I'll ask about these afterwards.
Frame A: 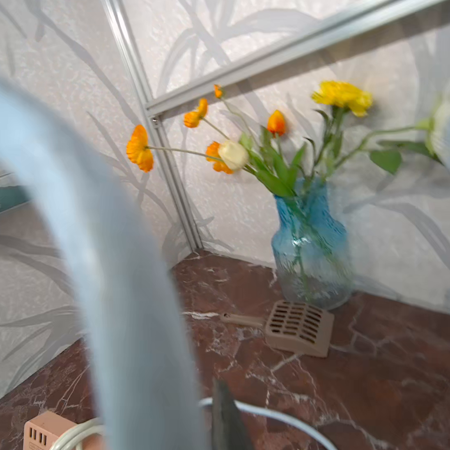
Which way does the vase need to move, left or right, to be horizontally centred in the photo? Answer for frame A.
left

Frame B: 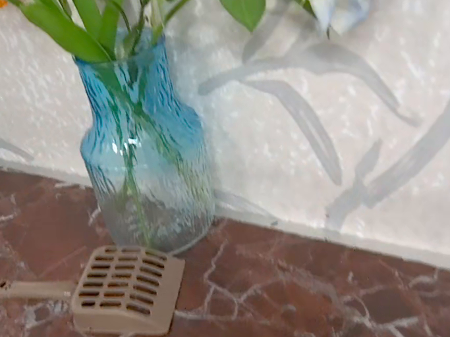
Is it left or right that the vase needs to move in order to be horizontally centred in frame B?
right

